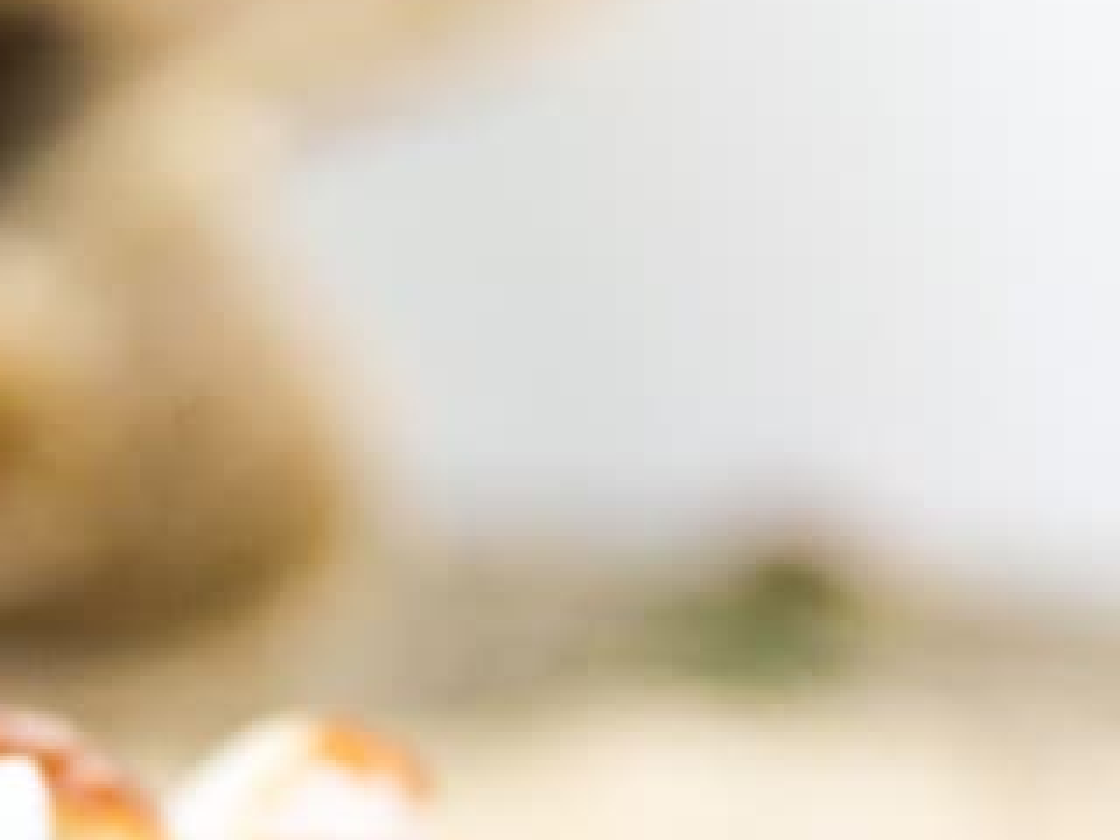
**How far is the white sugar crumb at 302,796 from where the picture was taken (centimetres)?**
24.6

